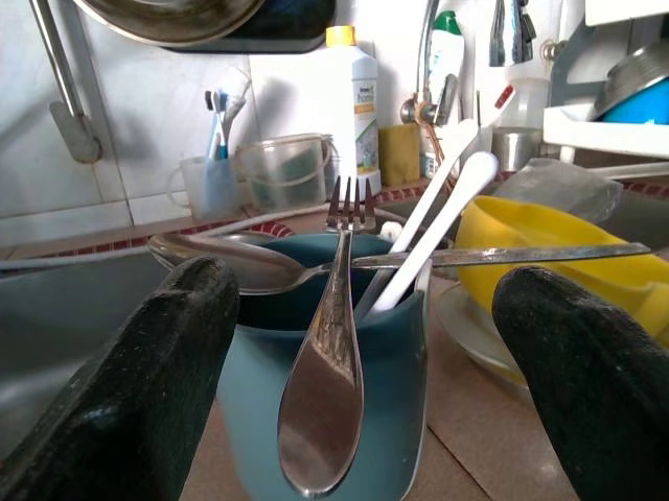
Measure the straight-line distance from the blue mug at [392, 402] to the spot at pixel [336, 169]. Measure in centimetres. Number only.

47.7

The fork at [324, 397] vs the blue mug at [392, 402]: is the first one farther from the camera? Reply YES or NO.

NO

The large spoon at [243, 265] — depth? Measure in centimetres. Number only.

15.3

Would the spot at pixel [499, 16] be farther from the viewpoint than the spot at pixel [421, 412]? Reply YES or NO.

YES

